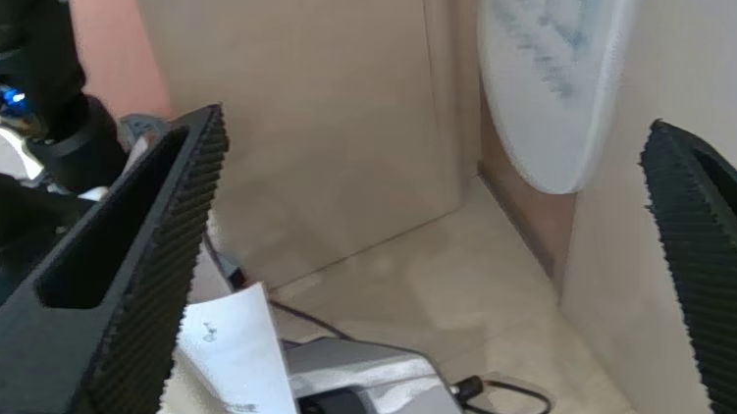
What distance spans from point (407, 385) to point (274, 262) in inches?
13.70

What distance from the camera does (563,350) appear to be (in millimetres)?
992

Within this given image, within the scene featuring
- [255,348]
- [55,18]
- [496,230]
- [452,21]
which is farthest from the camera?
[496,230]

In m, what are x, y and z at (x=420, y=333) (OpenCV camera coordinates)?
(0.088, 0.213, 1.088)

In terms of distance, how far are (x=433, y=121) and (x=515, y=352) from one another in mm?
390

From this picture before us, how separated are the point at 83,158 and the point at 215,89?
0.238 metres

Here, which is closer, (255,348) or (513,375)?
(255,348)

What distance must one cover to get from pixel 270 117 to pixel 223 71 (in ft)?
0.330

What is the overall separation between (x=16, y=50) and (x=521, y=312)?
2.673 feet

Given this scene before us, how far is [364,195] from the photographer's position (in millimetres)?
1052

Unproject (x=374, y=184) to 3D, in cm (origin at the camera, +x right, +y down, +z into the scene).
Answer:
(0.9, -3.7, 103.6)

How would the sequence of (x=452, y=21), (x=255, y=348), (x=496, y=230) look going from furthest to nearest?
1. (x=496, y=230)
2. (x=452, y=21)
3. (x=255, y=348)

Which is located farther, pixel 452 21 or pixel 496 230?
pixel 496 230

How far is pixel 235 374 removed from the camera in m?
0.347

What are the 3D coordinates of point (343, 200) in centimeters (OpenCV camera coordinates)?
(-4.1, -1.1, 104.9)

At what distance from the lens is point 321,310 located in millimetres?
1181

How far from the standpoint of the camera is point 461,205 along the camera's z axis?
1.171 meters

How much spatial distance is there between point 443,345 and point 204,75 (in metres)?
0.581

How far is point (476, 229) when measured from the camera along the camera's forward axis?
1.144 metres

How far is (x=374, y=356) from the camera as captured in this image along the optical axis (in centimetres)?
94.5

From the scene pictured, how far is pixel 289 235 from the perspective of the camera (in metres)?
1.092

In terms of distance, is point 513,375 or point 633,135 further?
point 513,375

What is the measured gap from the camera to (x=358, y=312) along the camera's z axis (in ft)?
3.767
